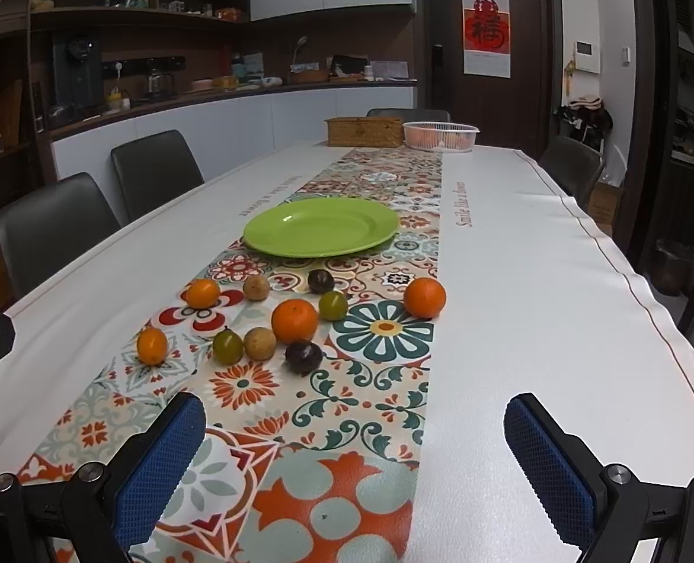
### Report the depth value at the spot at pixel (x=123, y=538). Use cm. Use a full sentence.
The estimated depth of the spot at pixel (x=123, y=538) from the camera is 5.2 cm.

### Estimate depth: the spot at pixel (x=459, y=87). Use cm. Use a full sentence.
From where the picture was taken, the spot at pixel (x=459, y=87) is about 220.6 cm away.

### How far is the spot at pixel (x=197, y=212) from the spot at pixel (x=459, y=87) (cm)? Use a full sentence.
From the spot at pixel (x=197, y=212) to the spot at pixel (x=459, y=87) it is 223.9 cm.

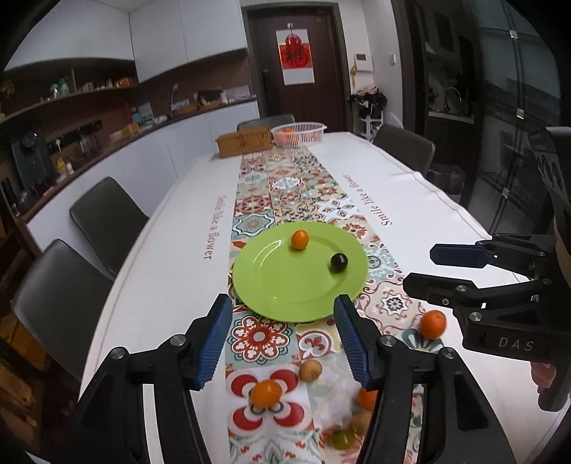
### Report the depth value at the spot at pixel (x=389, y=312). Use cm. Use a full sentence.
The estimated depth of the spot at pixel (x=389, y=312) from the camera is 27.6 cm.

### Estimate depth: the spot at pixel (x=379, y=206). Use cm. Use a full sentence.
From where the picture was taken, the spot at pixel (x=379, y=206) is about 48.3 cm away.

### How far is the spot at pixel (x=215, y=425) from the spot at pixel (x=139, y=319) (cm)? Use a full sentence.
From the spot at pixel (x=215, y=425) to the spot at pixel (x=139, y=319) it is 23.8 cm.

